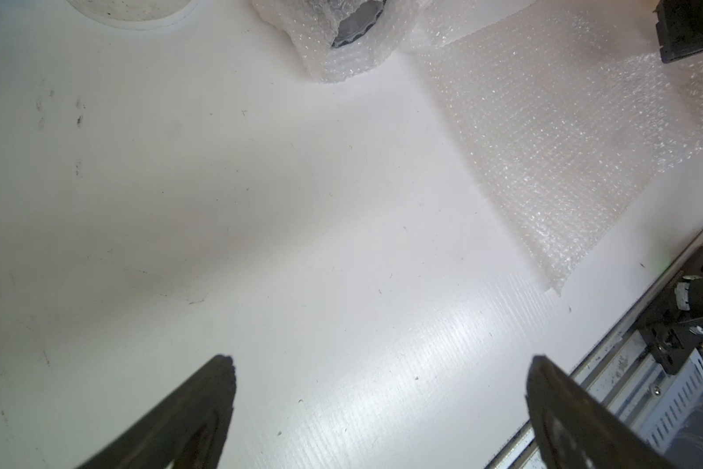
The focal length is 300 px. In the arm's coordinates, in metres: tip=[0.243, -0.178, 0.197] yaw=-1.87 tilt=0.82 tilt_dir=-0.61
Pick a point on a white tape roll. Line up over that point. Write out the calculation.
White tape roll: at (149, 3)
Spot straight below the gripper: (317, 324)
Error right in the image ≈ -0.173 m
Error up in the image ≈ 0.268 m
Image right, in the arm's axes = (cos(yaw), sin(yaw)) = (cos(-1.87), sin(-1.87)) = (-0.295, -0.956)
Image up, in the arm's axes = (-sin(yaw), cos(yaw)) = (0.956, -0.295)
Move = error right × image right + error up × image up = -0.173 × (-0.295, -0.956) + 0.268 × (0.956, -0.295) = (0.307, 0.086) m
New position = tip + move = (0.243, -0.178) + (0.307, 0.086) = (0.550, -0.092) m
Distance to move = √(0.307² + 0.086²) = 0.319 m
Lined up before the move (within 0.02 m)? 0.319 ≥ 0.02, so no
